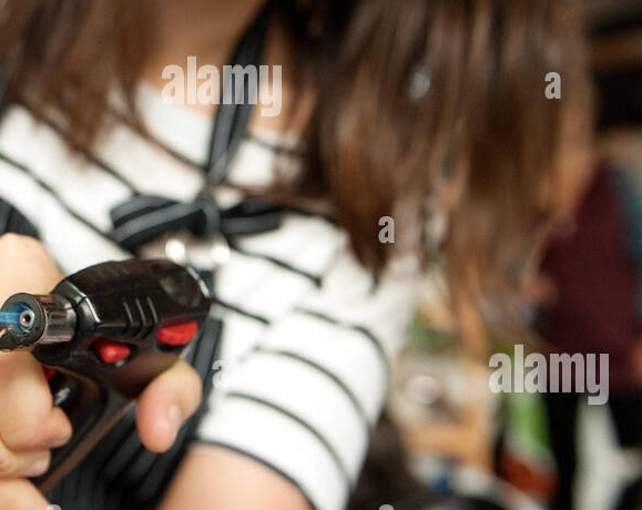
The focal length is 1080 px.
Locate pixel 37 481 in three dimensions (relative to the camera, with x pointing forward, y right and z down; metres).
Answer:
(0.45, -0.12, 0.09)

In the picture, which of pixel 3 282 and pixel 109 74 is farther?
pixel 109 74

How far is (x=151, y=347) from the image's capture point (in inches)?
17.2

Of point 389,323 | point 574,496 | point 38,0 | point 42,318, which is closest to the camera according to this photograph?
point 42,318

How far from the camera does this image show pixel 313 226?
72 centimetres

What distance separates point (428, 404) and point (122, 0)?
308cm

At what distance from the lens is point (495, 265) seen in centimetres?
87

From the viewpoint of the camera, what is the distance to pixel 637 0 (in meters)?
7.35

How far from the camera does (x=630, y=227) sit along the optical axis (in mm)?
3281

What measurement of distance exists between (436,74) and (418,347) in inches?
116

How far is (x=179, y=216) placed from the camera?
1.90 ft

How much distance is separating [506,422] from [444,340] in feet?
1.75

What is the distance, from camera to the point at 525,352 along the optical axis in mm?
1369

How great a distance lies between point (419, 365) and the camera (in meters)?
3.70

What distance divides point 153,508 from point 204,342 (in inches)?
6.8

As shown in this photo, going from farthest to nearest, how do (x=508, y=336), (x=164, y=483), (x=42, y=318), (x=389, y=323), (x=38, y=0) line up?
(x=508, y=336)
(x=389, y=323)
(x=164, y=483)
(x=38, y=0)
(x=42, y=318)

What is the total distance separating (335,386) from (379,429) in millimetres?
1171

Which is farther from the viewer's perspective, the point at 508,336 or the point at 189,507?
the point at 508,336

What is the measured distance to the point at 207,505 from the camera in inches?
27.8

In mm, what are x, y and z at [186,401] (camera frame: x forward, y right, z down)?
(483, -60, 65)

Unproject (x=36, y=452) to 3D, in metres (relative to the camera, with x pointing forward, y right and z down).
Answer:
(0.42, -0.11, 0.08)

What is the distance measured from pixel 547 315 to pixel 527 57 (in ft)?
8.11

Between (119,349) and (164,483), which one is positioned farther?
(164,483)
